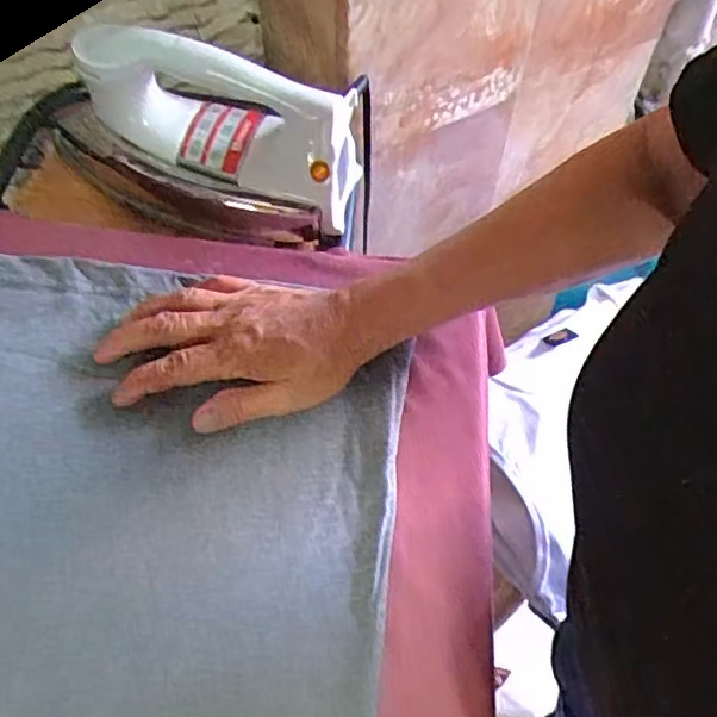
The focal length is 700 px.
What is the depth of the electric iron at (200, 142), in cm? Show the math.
Edge pixels: (87, 88), (362, 166)
True span across the view ≈ 21.6 cm
Span in pixels = √((362 - 87)² + (166 - 88)²) = 286 px
Depth = focal length · true span / span in pixels = 700 · 21.6 / 286 = 52.9 cm
